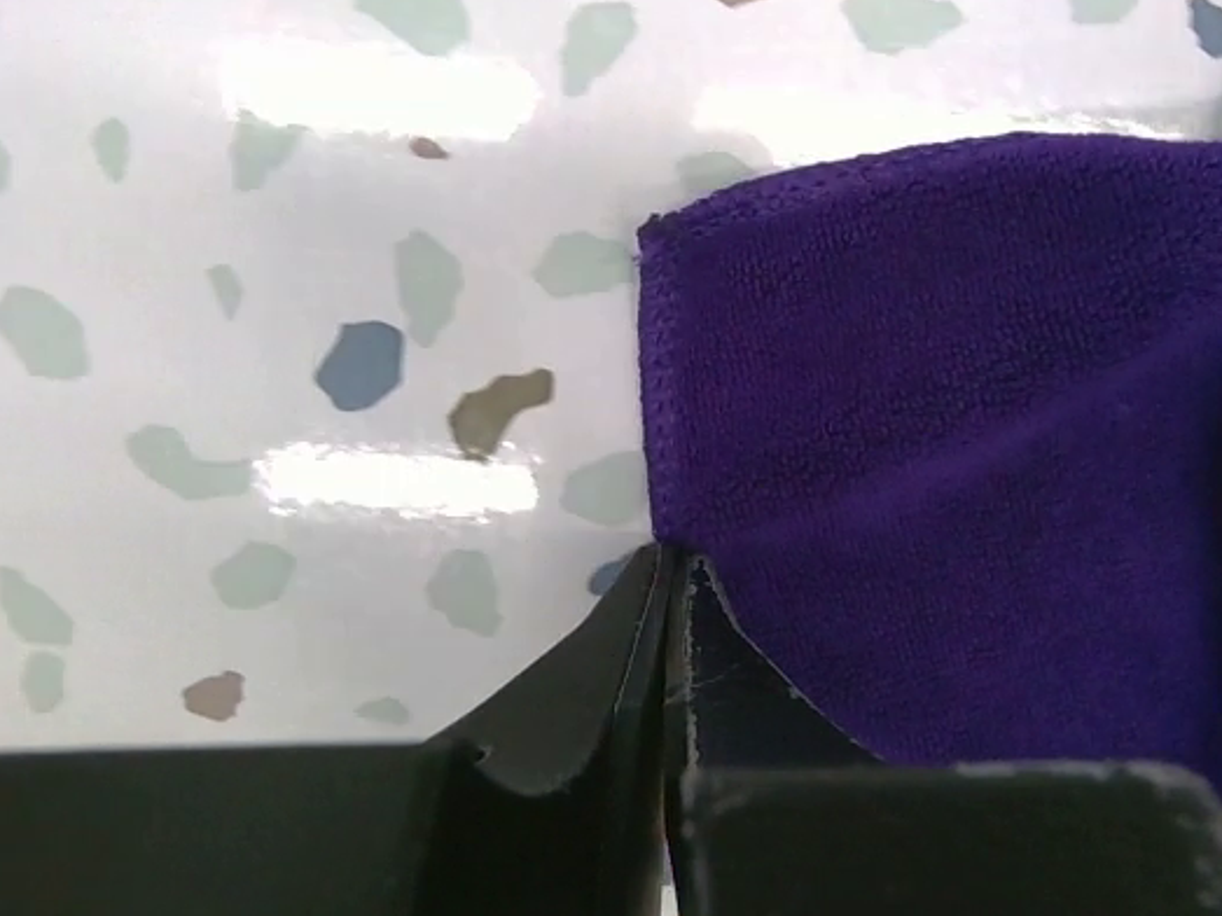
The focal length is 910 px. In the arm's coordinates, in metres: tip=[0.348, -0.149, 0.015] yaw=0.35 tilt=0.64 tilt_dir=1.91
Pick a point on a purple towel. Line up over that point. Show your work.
Purple towel: pixel (1052, 438)
Spot straight below the gripper: (673, 566)
Offset right in the image ≈ 0.061 m
Offset up in the image ≈ 0.022 m
Image right, in the arm's axes = (cos(yaw), sin(yaw)) = (cos(0.35), sin(0.35)) = (0.939, 0.343)
Image up, in the arm's axes = (-sin(yaw), cos(yaw)) = (-0.343, 0.939)
Move = offset right · image right + offset up · image up = 0.061 · (0.939, 0.343) + 0.022 · (-0.343, 0.939) = (0.050, 0.042) m
Goal = tip + move = (0.348, -0.149) + (0.050, 0.042) = (0.398, -0.107) m
Distance to move = √(0.050² + 0.042²) = 0.065 m
Lined up before moving (within 0.02 m)? 0.065 ≥ 0.02, so no
